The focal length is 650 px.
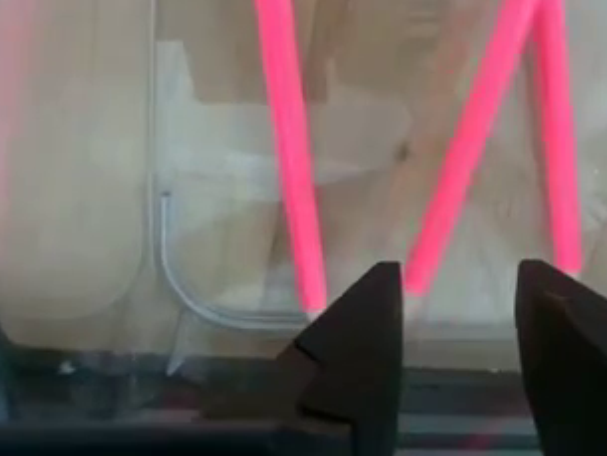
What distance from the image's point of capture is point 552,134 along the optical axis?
0.173m

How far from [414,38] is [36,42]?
0.087m

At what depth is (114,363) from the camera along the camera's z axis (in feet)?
0.654

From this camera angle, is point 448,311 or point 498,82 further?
point 448,311

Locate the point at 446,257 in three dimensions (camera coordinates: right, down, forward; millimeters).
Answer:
(44, 9, 192)

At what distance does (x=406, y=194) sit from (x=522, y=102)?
41 mm

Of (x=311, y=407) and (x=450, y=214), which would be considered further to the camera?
(x=450, y=214)

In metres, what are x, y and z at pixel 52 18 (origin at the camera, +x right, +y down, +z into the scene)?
(-0.055, -0.046, 0.148)

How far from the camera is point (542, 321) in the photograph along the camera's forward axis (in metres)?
0.082

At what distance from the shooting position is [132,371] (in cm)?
20.1

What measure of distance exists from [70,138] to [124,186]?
0.67 inches

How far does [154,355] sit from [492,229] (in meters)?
0.106

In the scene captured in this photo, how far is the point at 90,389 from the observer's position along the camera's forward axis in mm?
203

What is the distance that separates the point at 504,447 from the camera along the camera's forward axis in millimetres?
226

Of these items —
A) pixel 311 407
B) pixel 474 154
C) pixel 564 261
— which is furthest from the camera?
pixel 564 261

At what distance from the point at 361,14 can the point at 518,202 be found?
7.3 cm

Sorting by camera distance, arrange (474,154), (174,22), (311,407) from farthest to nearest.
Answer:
1. (474,154)
2. (174,22)
3. (311,407)

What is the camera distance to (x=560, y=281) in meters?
0.091

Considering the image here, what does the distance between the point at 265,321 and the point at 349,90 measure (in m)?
0.075

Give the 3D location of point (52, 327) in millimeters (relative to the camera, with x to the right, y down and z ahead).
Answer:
(-68, 27, 190)

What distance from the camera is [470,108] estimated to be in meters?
0.167

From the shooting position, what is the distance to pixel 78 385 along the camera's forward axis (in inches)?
7.92

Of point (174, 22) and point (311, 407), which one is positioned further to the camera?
point (174, 22)
